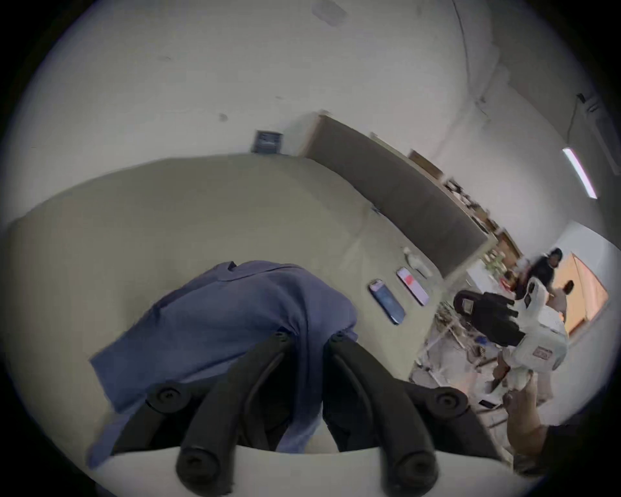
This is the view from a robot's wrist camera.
**What's the depth of point (165, 143) in this frame? Don't use digits.**
fifty-seven centimetres

**What is the distance between the camera and point (423, 271)? Don't use digits.**
sixty-nine centimetres

**Of point (181, 226) and point (379, 210), which has the smaller depth?**
point (181, 226)

**Does point (322, 167) fall at a range of less than 200 centimetres from the camera?**
yes

**Measure point (379, 210) to point (181, 226), straight line. Don't use digits.**
eighty-three centimetres

